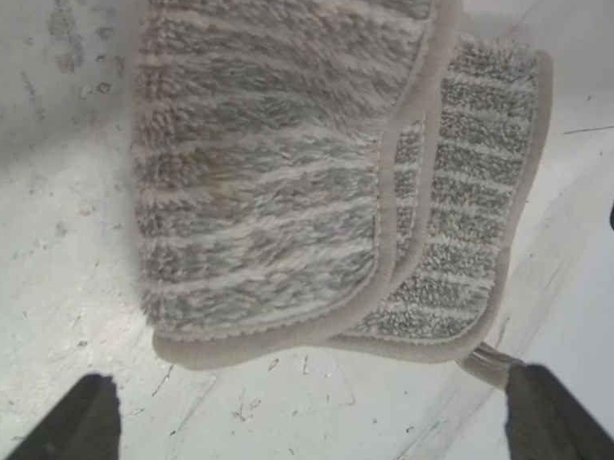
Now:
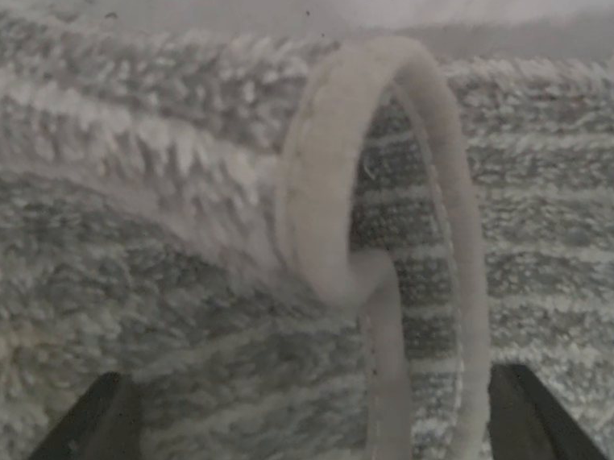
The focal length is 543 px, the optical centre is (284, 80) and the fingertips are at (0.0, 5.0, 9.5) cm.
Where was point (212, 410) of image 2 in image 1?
[306, 206]
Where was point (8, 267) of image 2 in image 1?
[200, 95]
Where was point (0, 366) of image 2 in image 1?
[185, 160]
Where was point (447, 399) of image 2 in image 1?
[407, 222]
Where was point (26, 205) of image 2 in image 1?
[216, 58]
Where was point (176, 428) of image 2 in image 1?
[288, 216]
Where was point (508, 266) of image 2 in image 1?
[437, 149]
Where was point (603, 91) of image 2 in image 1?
[497, 55]
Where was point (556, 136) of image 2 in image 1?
[473, 76]
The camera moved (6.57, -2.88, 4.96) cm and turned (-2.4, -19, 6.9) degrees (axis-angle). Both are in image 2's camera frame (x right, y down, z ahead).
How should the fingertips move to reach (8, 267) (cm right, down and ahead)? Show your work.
Match in image 1: (200, 95)
Lens distortion: small
Without the rotation = (200, 95) rotated by (2.4, 19, -6.9) degrees = (382, 71)
Parallax in x = 382 - 8 = 374 px
Pixels from centre = 382 - 284 = 98 px
Depth = (focal length × move right - pixels from centre × move ahead) / parallax = (543 × 6.57 - 98 × 4.96) / 374 = (3567.51 - 486.08) / 374 = 3081.43 / 374 = 8.2 cm
Right of the camera = (x - centre x) × depth / focal length = (8 - 284) × 8.2 / 543 = -4.2 cm
Down from the camera = (y - centre y) × depth / focal length = (267 - 80) × 8.2 / 543 = 2.8 cm
Offset = (right, down, depth) - fingertips = (-4.2, 2.8, 8.2) - (0.0, 5.0, 9.5) = (-4.2, -2.2, -1.3) cm
Between the fingers? no
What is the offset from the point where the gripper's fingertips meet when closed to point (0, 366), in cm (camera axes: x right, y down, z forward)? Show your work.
Match in image 1: (185, 160)
Lens distortion: small
Without the rotation = (185, 160) rotated by (2.4, 19, -6.9) degrees = (375, 137)
Parallax in x = 375 - 0 = 375 px
Pixels from centre = 375 - 284 = 91 px
Depth = (focal length × move right - pixels from centre × move ahead) / parallax = (543 × 6.57 - 91 × 4.96) / 375 = (3567.51 - 451.36) / 375 = 3116.15 / 375 = 8.3 cm
Right of the camera ≈ -4.4 cm
Down from the camera ≈ 4.1 cm
Offset = (right, down, depth) - fingertips = (-4.4, 4.1, 8.3) - (0.0, 5.0, 9.5) = (-4.4, -0.9, -1.2) cm
Between the fingers? maybe
